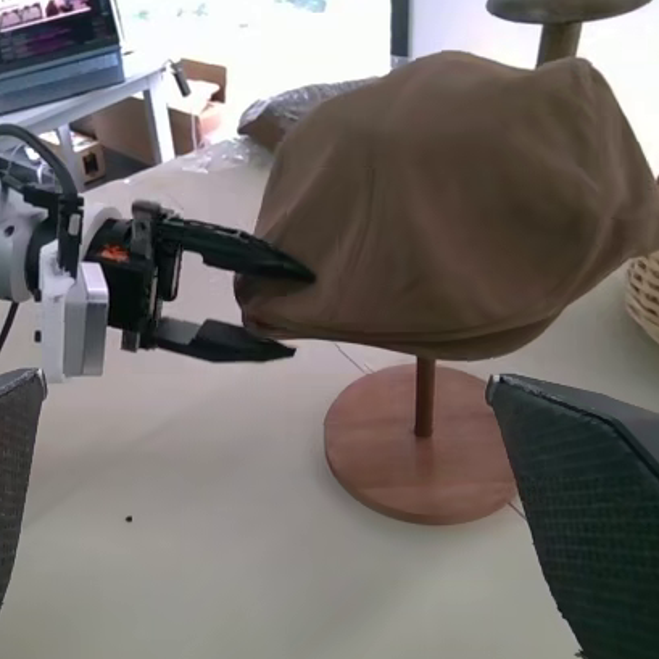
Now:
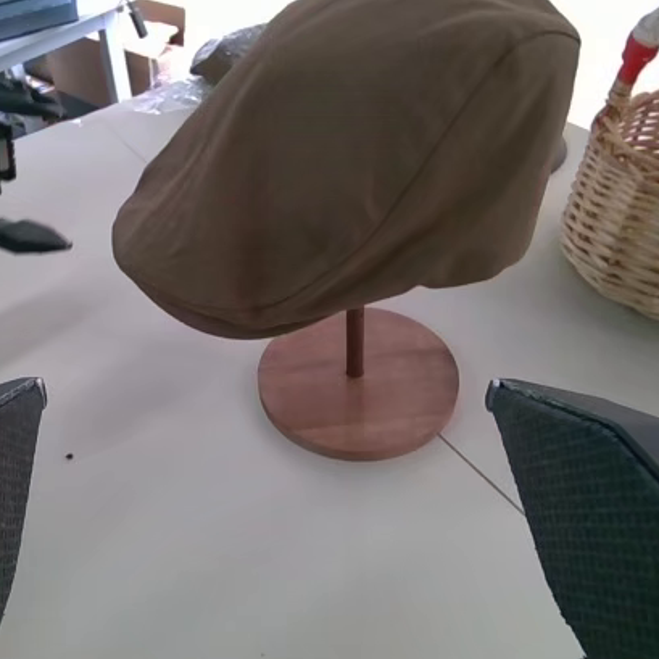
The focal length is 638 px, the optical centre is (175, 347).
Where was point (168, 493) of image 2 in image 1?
[232, 557]
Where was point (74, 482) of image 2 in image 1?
[131, 542]
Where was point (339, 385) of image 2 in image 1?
[407, 444]
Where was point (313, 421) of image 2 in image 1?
[378, 485]
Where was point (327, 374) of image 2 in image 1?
[395, 432]
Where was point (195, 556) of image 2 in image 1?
[262, 624]
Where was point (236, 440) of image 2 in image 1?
[299, 503]
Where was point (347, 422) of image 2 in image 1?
[413, 487]
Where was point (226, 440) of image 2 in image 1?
[289, 503]
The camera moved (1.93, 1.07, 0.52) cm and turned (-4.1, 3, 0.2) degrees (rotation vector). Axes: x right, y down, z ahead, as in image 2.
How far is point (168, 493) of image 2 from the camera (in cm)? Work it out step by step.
In image 1: (232, 557)
Lens distortion: small
Corrected for the turn = (232, 557) rotated by (4.1, -3, -0.2) degrees = (198, 507)
Parallax in x = 198 - 168 = 30 px
Pixels from centre = 198 - 175 = 23 px
Depth = (focal length * move right - pixels from centre * move ahead) / parallax = (638 * 1.93 - 23 * 0.52) / 30 = (1231.34 - 11.96) / 30 = 1219.38 / 30 = 40.6 cm
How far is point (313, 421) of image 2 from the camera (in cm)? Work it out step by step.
In image 1: (378, 485)
Lens distortion: small
Corrected for the turn = (378, 485) rotated by (4.1, -3, -0.2) degrees = (340, 436)
Parallax in x = 340 - 313 = 27 px
Pixels from centre = 340 - 175 = 165 px
Depth = (focal length * move right - pixels from centre * move ahead) / parallax = (638 * 1.93 - 165 * 0.52) / 27 = (1231.34 - 85.8) / 27 = 1145.54 / 27 = 42.4 cm
